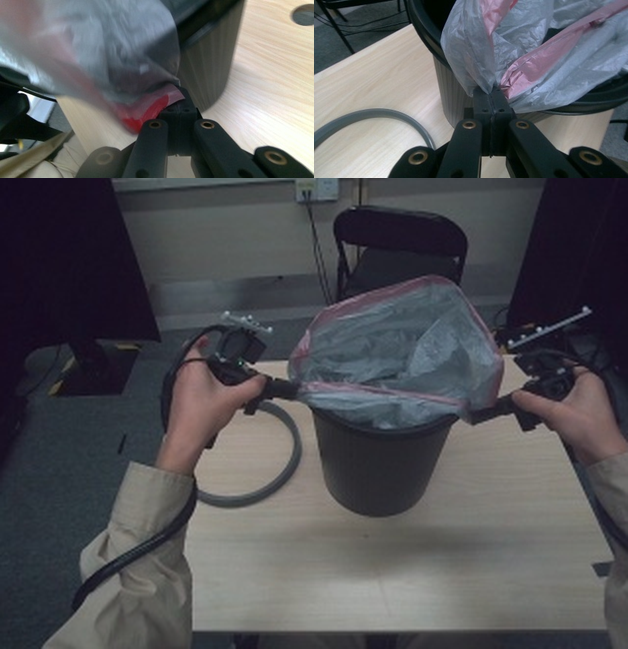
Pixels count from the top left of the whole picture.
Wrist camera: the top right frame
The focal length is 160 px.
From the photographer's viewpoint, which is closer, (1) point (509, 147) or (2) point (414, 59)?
(1) point (509, 147)

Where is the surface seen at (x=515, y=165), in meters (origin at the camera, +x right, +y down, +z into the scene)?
(0.020, 0.034, 0.070)

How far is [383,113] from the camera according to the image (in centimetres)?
34.1

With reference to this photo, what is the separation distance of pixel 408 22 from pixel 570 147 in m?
1.471

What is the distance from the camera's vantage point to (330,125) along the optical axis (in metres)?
0.312

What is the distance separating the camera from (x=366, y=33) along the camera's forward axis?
50.05 inches

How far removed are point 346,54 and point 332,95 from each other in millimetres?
1040

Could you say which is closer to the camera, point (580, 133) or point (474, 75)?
point (474, 75)

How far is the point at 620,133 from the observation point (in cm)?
125.7

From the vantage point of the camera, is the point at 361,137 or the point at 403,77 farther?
the point at 403,77

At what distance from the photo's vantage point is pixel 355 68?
1.274 ft

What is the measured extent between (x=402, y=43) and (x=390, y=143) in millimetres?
270

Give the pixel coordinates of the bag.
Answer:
[505, 56]

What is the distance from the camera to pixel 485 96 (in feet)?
0.317

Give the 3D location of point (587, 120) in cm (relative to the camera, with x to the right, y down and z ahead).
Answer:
(30.3, 8.2, 41.8)

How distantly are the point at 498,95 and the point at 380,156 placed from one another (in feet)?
1.016

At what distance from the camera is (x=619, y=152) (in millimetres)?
1183

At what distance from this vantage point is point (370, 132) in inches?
12.77
